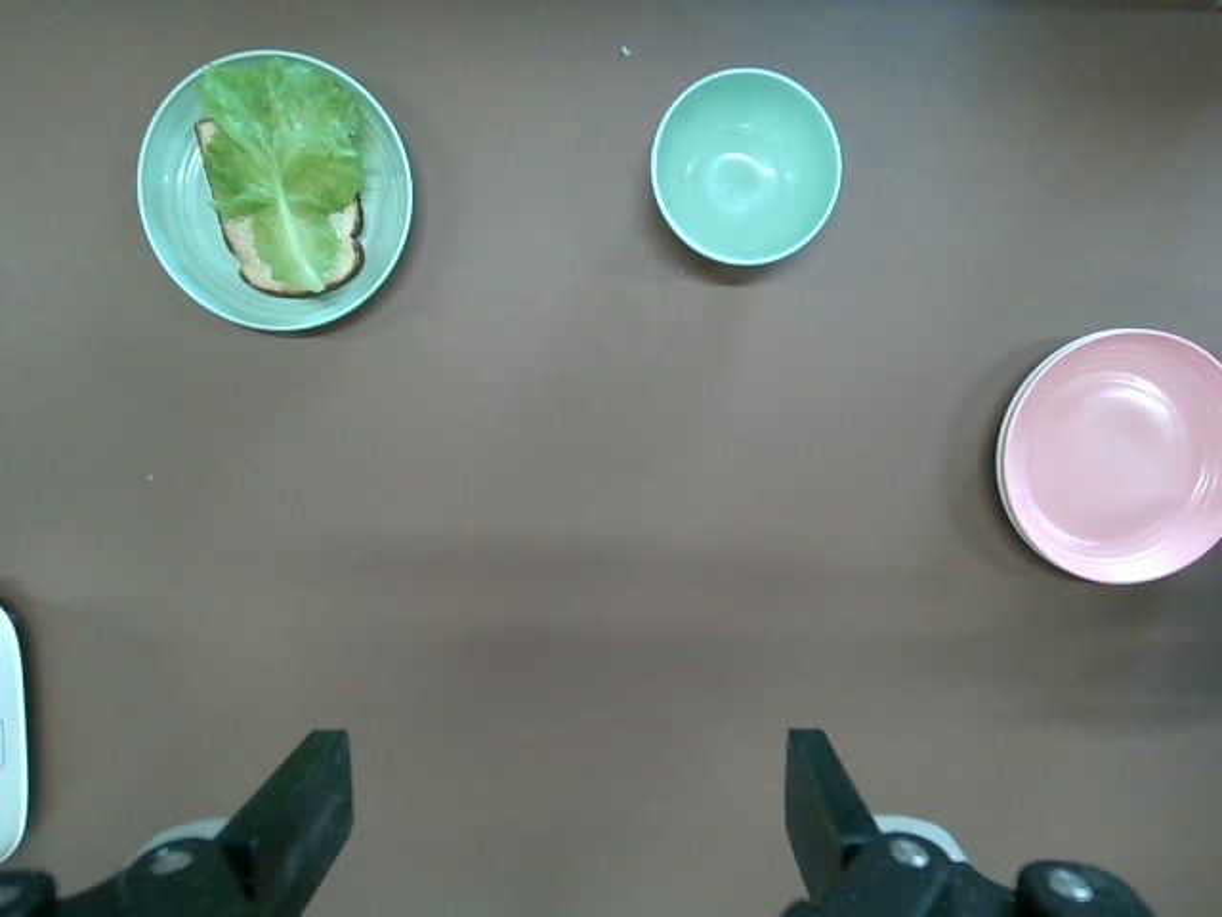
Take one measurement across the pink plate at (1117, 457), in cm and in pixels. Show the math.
True size ≈ 19.7 cm
Edge pixels: (1108, 331), (1108, 583)
Size in pixels = 583 − 331 = 252 px
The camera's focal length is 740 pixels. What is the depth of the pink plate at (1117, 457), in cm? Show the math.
Depth = focal length × true size / size in pixels = 740 × 19.7 / 252 = 57.8 cm
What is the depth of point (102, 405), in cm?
57.5
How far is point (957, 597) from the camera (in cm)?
60.4
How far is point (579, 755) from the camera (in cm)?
61.0
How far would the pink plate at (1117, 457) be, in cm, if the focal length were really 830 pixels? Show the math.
Depth = focal length × true size / size in pixels = 830 × 19.7 / 252 = 64.9 cm
